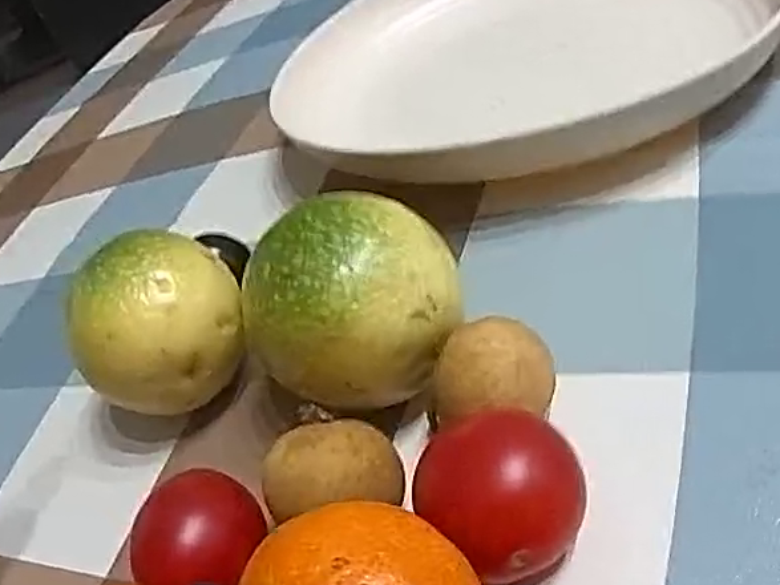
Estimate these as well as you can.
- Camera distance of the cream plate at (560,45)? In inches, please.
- approx. 11.0 inches
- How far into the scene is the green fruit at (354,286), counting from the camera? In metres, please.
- approx. 0.164 metres
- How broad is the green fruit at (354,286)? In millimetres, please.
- approx. 46 millimetres
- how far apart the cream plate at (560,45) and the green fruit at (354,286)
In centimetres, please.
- approx. 17.9 centimetres
